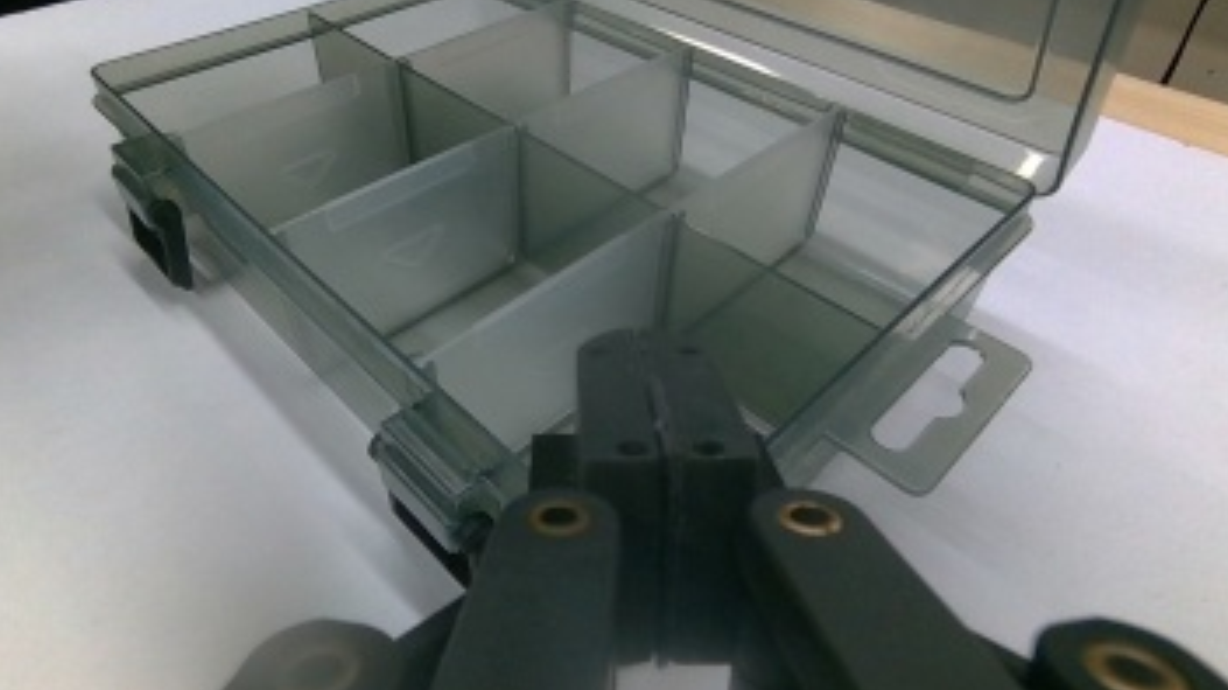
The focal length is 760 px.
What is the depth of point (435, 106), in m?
0.20
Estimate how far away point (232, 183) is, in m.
0.19
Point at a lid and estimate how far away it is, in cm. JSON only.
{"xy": [942, 26], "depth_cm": 15.3}
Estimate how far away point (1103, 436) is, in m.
0.17
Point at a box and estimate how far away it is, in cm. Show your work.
Position in the image: (484, 162)
Edge pixels: (138, 239), (1019, 239)
Apparent span = 1019 - 138 = 881 px
Physical span ≈ 20.5 cm
Depth = focal length × physical span / apparent span = 760 × 20.5 / 881 = 17.7 cm
